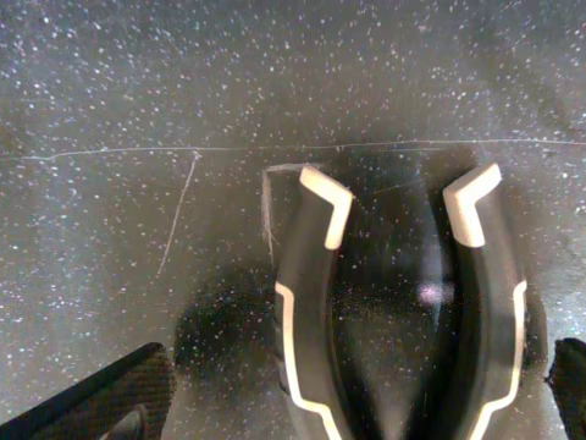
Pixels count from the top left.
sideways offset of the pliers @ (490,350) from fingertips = 3 cm right
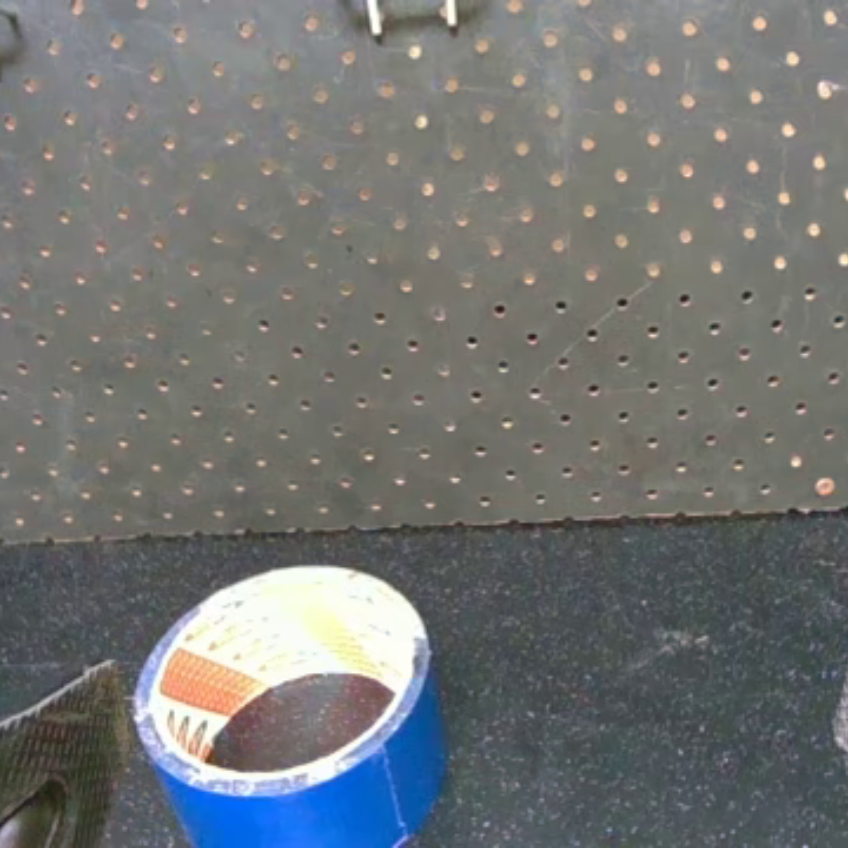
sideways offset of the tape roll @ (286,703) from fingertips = 8 cm left
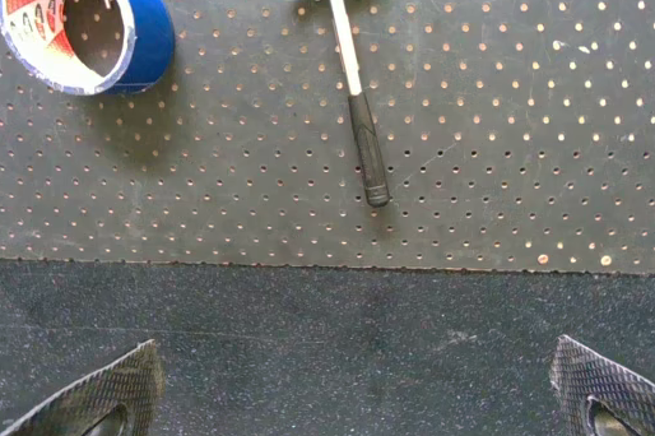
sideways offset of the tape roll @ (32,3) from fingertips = 23 cm left
